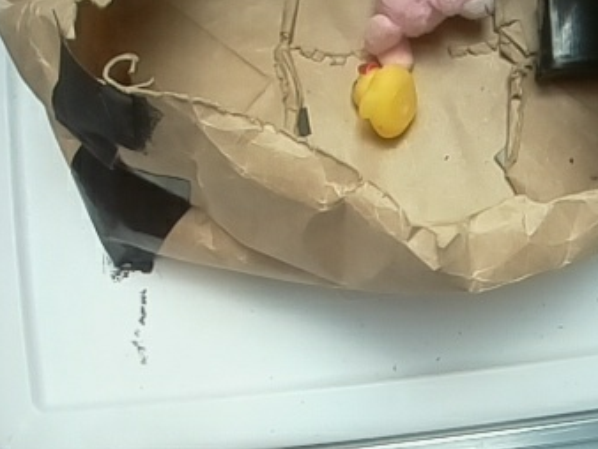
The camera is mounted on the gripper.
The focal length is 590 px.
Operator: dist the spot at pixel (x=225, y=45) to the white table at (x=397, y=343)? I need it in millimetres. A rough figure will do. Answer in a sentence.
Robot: Between the spot at pixel (x=225, y=45) and the white table at (x=397, y=343), the distance is 171 mm.
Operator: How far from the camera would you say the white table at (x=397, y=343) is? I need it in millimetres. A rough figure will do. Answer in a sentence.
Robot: The z-distance from the camera to the white table at (x=397, y=343) is 275 mm.
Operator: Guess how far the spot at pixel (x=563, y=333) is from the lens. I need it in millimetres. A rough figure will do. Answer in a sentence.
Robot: Measured from the camera, the spot at pixel (x=563, y=333) is 266 mm away.
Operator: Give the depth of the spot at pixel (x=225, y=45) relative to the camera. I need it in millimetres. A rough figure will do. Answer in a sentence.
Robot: From the lens, the spot at pixel (x=225, y=45) is about 306 mm away.
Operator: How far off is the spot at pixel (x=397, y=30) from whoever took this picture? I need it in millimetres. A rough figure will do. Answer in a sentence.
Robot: The estimated depth of the spot at pixel (x=397, y=30) from the camera is 279 mm.
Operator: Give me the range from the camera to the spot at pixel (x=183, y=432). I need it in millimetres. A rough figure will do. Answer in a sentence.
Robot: The spot at pixel (x=183, y=432) sits 280 mm from the camera.
